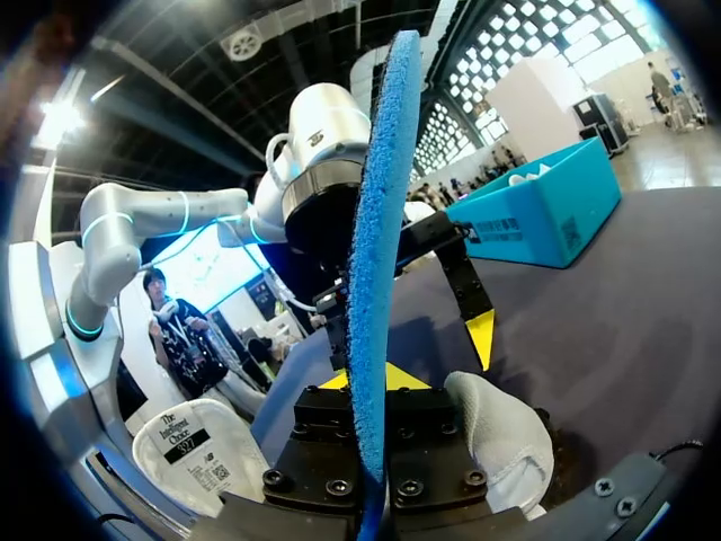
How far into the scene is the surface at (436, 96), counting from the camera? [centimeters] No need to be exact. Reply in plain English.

Looks like 601 centimetres.

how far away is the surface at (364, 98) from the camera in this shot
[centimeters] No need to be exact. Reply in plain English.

It's 510 centimetres away.

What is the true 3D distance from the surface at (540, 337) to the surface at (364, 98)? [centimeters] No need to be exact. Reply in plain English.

Just about 694 centimetres.

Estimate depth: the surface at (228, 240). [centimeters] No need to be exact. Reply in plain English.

It's about 54 centimetres away.

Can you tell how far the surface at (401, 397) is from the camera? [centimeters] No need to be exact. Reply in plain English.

Roughly 8 centimetres from the viewpoint.

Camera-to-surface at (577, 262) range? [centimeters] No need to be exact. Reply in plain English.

About 26 centimetres.

